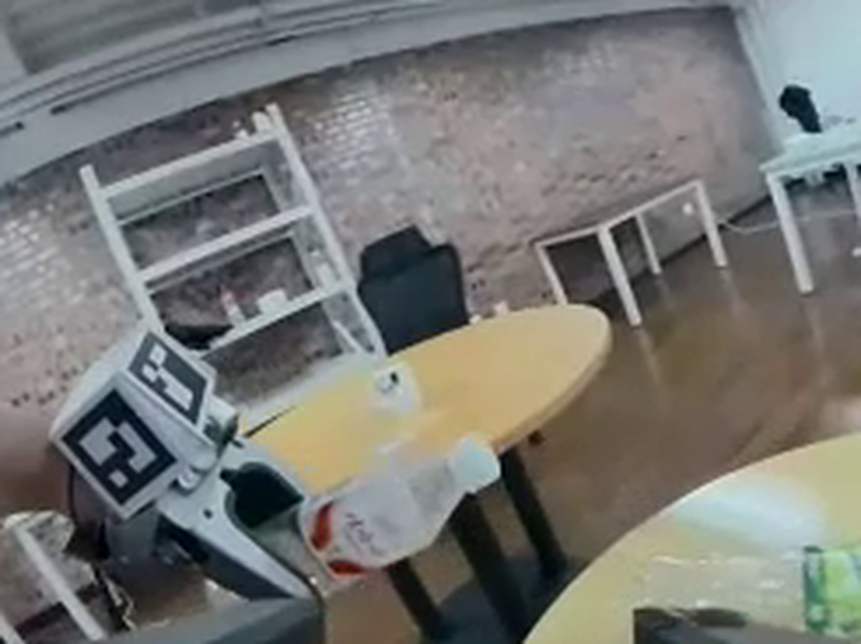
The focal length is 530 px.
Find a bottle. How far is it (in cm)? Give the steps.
Location: (390, 512)
Edges: (317, 555), (492, 452)
Apparent size = sqrt((492 - 317)^2 + (555 - 452)^2) = 203 px
True size ≈ 12.7 cm
Distance = focal length * true size / apparent size = 530 * 12.7 / 203 = 33.2 cm
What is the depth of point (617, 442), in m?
2.07
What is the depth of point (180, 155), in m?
2.81
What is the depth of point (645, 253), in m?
4.50
